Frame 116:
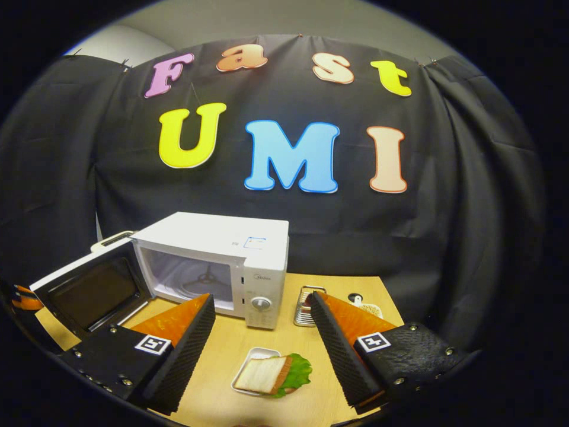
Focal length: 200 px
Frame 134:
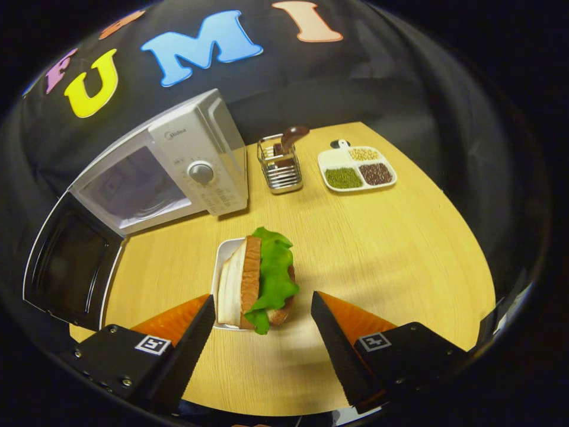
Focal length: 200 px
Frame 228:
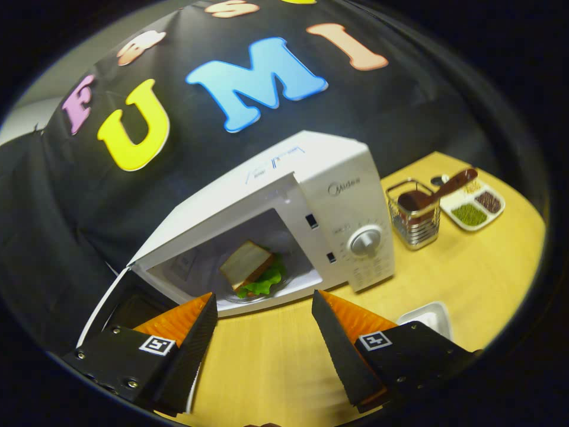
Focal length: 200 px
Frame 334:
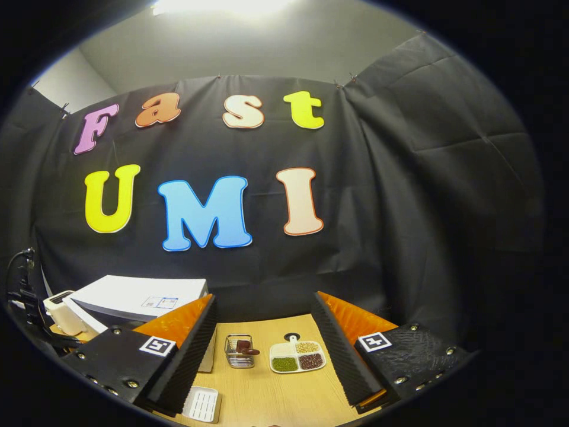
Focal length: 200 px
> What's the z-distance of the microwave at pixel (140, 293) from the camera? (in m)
0.368 meters from the camera.
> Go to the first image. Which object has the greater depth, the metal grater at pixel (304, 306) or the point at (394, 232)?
Probably the point at (394, 232).
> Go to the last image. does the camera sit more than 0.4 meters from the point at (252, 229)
Yes
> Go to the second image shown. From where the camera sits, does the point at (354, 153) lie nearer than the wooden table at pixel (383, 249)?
No
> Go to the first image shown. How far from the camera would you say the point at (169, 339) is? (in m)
0.063 meters, roughly.
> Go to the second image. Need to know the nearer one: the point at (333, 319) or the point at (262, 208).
The point at (333, 319) is nearer the lens.
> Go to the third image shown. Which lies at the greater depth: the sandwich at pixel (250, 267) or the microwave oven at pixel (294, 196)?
The sandwich is more distant.
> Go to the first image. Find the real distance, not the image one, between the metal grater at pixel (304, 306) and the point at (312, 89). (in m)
About 0.851 meters apart.
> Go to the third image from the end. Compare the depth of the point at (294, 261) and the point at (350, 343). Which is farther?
The point at (294, 261) lies farther out.
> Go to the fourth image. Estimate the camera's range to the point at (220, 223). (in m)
I'd estimate 0.664 meters.
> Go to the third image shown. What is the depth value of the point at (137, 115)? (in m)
0.375 meters from the camera.
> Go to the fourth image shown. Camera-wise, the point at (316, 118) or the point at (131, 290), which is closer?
The point at (131, 290) is closer.
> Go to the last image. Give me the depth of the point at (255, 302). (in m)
0.644 meters.
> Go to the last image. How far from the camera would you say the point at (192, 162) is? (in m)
Around 0.651 meters.
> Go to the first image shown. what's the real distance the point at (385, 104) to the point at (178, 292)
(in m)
They're about 1.109 meters apart.
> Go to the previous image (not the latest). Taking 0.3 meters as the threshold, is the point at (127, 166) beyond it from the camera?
Yes
